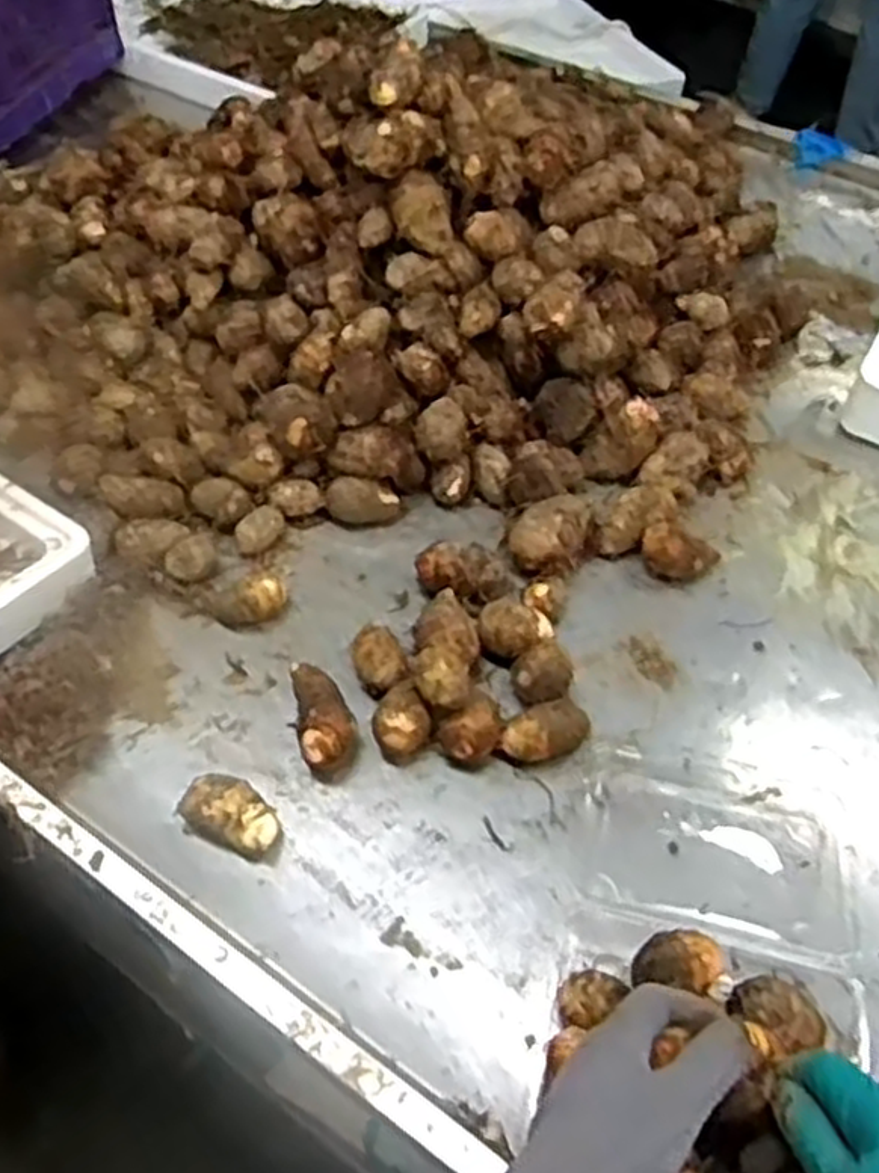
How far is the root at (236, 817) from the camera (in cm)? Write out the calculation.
Endpoints: (185, 791), (281, 838)
Real size ≈ 7.2 cm
Size in the image = √((281 − 185)² + (838 − 791)²) = 107 px
Focal length ≈ 1030 px
Distance from the camera = focal length × real size / size in the image = 1030 × 7.2 / 107 = 69.3 cm
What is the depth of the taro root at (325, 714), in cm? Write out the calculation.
Endpoints: (308, 663), (330, 779)
Real size ≈ 8.2 cm
Size in the image = √((330 − 308)² + (779 − 663)²) = 118 px
Distance from the camera = focal length × real size / size in the image = 1030 × 8.2 / 118 = 71.6 cm
